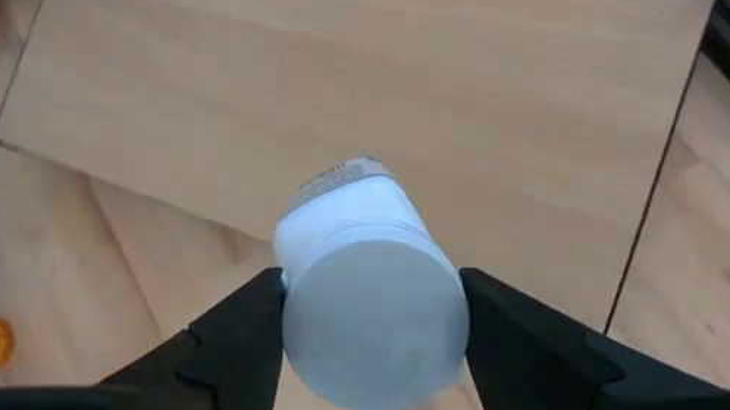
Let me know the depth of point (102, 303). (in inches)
Approximately 13.3 inches
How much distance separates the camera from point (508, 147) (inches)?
Approximately 10.2 inches
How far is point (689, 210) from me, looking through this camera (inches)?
Approximately 11.2 inches
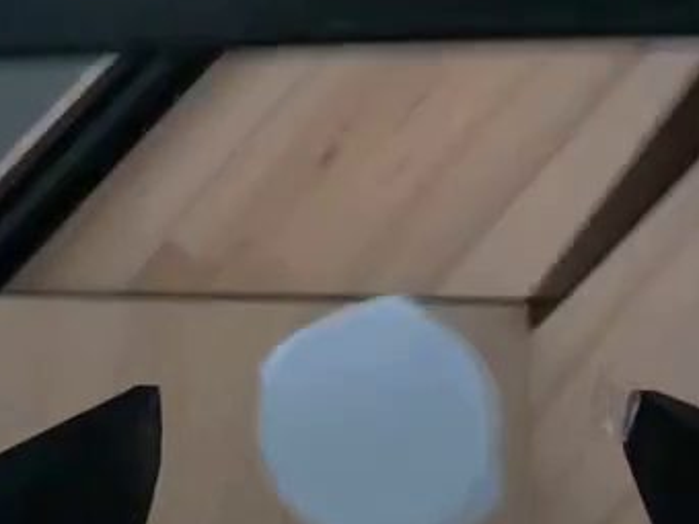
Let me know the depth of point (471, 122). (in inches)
Approximately 10.2 inches
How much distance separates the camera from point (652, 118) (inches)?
Approximately 10.0 inches
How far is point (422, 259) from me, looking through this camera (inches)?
Approximately 9.7 inches
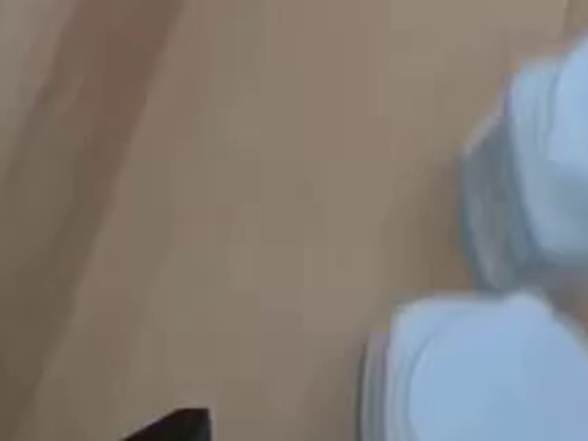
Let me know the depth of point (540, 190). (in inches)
Approximately 7.5 inches
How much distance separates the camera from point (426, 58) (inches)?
Approximately 10.5 inches
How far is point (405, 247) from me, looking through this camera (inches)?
Approximately 9.9 inches
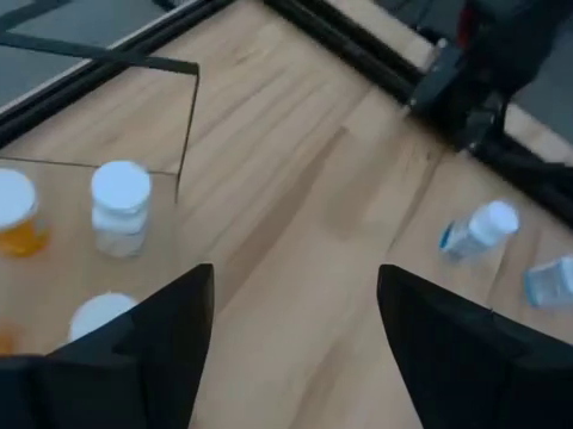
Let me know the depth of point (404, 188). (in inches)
Approximately 20.7 inches
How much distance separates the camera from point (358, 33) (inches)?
Approximately 24.8 inches
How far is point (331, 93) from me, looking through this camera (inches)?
Approximately 22.3 inches
